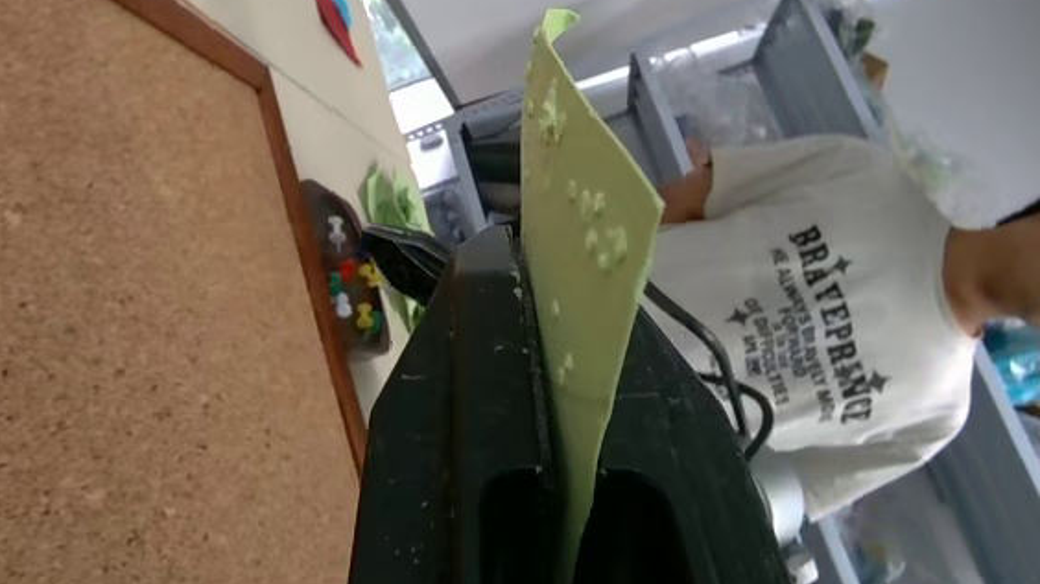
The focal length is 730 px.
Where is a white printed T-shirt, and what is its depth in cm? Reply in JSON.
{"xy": [808, 266], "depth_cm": 89.5}
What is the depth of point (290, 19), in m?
0.469
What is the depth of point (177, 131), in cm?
25.3
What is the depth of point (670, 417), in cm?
6.3
